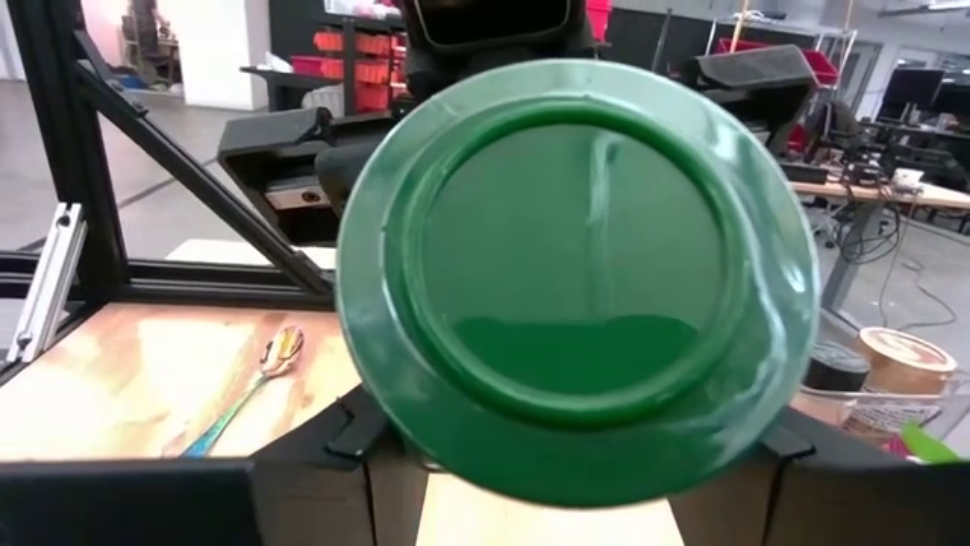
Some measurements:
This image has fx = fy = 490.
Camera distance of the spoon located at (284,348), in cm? About 48.1 centimeters.
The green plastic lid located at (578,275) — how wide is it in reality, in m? Close to 0.063 meters.
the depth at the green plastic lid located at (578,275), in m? 0.062 meters from the camera.
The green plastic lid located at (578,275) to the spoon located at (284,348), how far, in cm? Around 47.5 centimeters, point to point.
